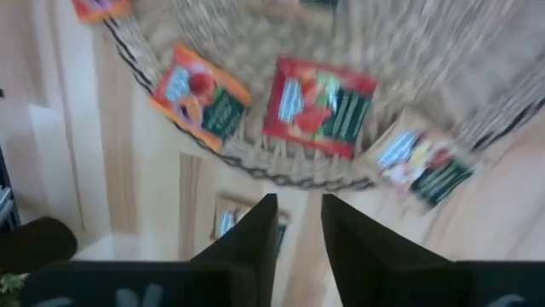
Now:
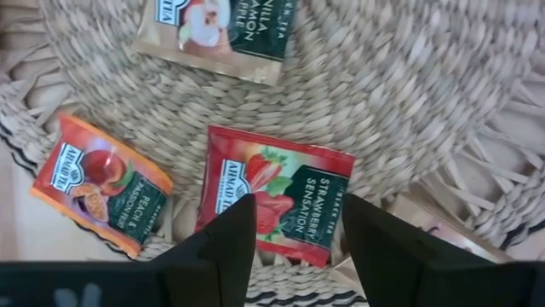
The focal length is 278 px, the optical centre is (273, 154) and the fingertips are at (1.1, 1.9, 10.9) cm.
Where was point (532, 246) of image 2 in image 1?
[495, 149]
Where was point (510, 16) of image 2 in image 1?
out of view
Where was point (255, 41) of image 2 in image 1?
out of view
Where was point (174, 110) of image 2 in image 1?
[253, 45]
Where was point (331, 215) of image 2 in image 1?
[357, 121]
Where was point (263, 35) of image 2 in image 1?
out of view
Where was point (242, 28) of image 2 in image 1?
out of view
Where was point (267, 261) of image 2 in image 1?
[309, 156]
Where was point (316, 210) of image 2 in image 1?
[347, 117]
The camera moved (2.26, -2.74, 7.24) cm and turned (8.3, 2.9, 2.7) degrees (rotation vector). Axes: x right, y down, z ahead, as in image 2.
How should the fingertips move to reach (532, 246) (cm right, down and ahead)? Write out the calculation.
Same point in image 1: (495, 149)
Lens distortion: small
Corrected for the turn = (495, 149) rotated by (-8.3, -2.9, -2.7) degrees = (474, 179)
Disparity in y = 179 - 246 = -67 px
Pixels from centre = 179 - 154 = 25 px
Depth = (focal length * move down - pixels from centre * move ahead) / disparity = (278 * (-2.74) - 25 * 7.24) / (-67) = (-761.72 - 181) / (-67) = -942.72 / (-67) = 14.1 cm
Right of the camera: about 13.3 cm
Down from the camera: about 4.7 cm
Offset = (right, down, depth) - fingertips = (13.3, 4.7, 14.1) - (1.1, 1.9, 10.9) = (12.2, 2.8, 3.2) cm
Would the fingertips close on that exact spot? no
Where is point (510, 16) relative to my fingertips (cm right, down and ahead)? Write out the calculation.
Same point in image 1: out of view, so can't triangulate
Estimated depth: about 12.0 cm
Right of the camera = (x - centre x) * depth / focal length = (510 - 273) * 12.0 / 278 = 10.2 cm
Down from the camera = (y - centre y) * depth / focal length = (16 - 154) * 12.0 / 278 = -6.0 cm
Offset = (right, down, depth) - fingertips = (10.2, -6.0, 12.0) - (1.1, 1.9, 10.9) = (9.1, -7.9, 1.1) cm
Would the fingertips close on that exact spot? no
